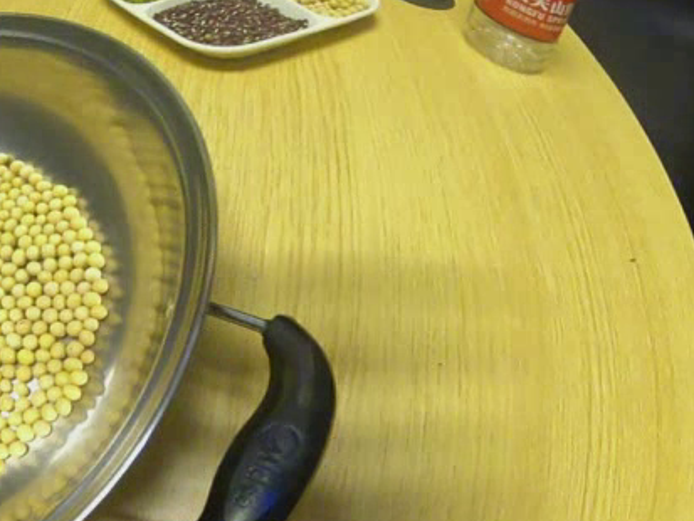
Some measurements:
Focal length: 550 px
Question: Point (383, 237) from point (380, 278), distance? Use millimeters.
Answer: 23 millimeters.

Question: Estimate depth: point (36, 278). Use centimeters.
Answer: 17.4 centimeters.

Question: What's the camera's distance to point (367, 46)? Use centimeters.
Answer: 32.2 centimeters.

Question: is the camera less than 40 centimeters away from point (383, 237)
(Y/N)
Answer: Y.

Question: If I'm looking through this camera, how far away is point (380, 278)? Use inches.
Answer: 9.0 inches.

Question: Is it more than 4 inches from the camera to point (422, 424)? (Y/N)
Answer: Y.

